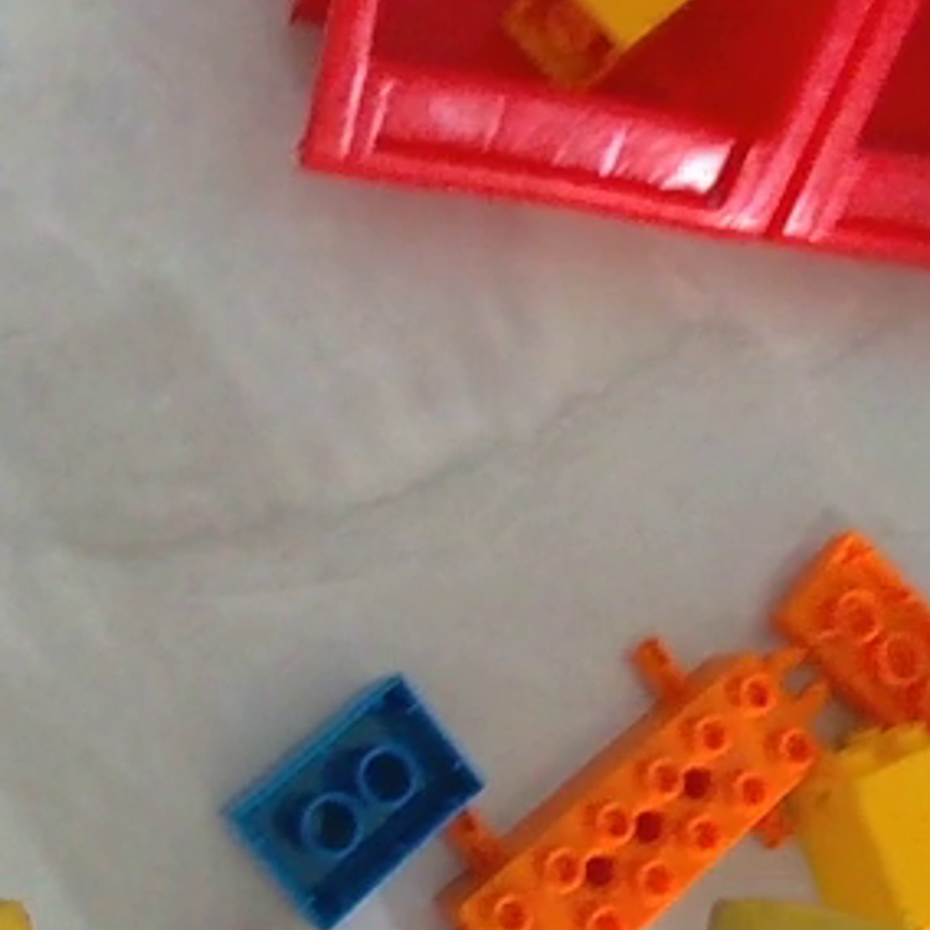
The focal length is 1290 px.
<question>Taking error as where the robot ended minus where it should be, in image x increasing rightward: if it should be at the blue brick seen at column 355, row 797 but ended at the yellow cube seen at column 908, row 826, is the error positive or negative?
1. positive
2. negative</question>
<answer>1</answer>
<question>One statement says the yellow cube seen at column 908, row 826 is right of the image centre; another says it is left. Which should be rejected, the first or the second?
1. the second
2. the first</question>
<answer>1</answer>
